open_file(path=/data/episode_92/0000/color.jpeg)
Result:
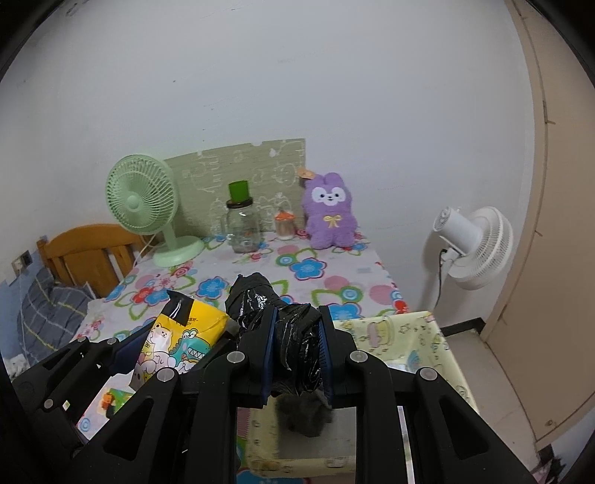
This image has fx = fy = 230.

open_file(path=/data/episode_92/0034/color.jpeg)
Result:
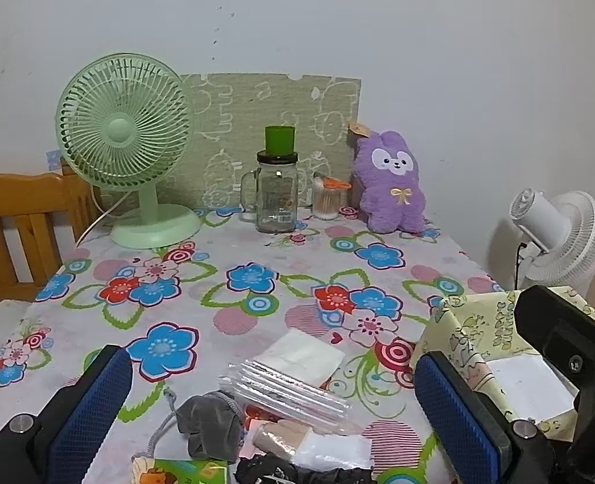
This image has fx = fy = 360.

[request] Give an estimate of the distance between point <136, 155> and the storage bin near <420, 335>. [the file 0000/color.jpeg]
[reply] Around 63.2 cm.
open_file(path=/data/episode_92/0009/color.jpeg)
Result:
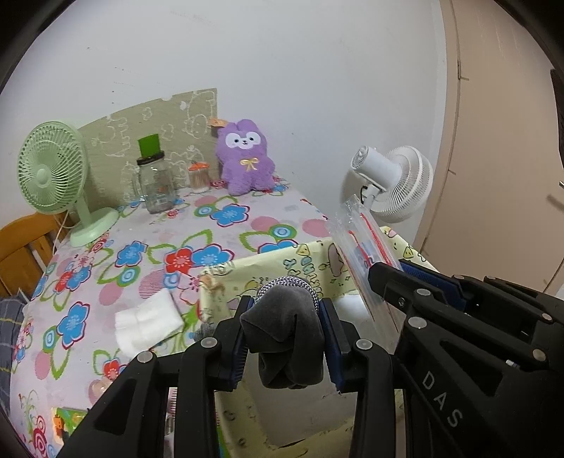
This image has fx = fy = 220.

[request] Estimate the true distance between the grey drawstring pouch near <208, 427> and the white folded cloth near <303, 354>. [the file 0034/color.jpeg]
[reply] Around 12.7 cm.
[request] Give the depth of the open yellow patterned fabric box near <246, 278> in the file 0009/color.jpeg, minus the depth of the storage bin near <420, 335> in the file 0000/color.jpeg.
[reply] -5.6 cm.
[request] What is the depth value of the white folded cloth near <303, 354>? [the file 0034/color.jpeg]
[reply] Around 33.5 cm.
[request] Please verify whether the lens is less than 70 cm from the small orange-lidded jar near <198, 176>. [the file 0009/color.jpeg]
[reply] Yes.
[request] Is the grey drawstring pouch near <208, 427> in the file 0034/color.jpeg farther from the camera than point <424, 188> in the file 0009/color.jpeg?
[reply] No.
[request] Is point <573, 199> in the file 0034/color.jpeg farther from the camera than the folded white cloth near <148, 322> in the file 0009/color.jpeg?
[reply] Yes.
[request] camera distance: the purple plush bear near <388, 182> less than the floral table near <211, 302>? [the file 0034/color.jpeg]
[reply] No.
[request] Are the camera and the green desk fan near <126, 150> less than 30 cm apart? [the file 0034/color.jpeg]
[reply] No.
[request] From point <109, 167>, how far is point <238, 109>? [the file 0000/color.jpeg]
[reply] Around 53.0 cm.
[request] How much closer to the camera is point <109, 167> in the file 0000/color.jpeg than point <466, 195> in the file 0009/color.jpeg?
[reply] 16.1 cm.
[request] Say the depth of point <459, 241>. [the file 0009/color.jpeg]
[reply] Around 84.5 cm.
